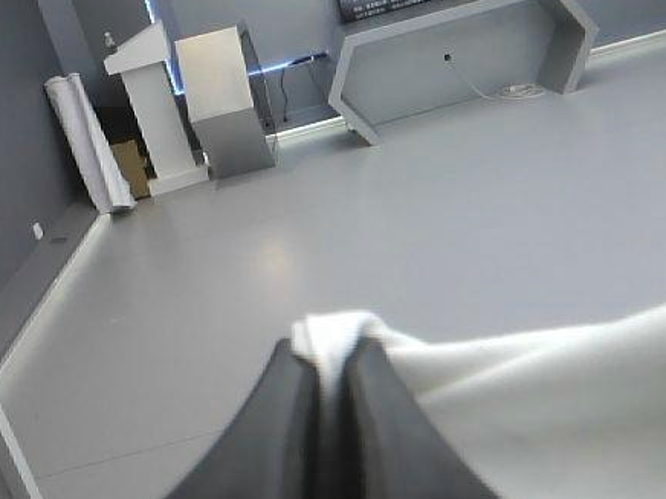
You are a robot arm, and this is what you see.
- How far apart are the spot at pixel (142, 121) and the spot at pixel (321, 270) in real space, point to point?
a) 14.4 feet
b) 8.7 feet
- b
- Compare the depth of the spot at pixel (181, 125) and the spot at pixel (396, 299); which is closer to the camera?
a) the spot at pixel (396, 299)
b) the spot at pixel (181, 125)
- a
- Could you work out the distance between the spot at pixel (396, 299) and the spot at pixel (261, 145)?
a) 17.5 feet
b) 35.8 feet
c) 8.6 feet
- c
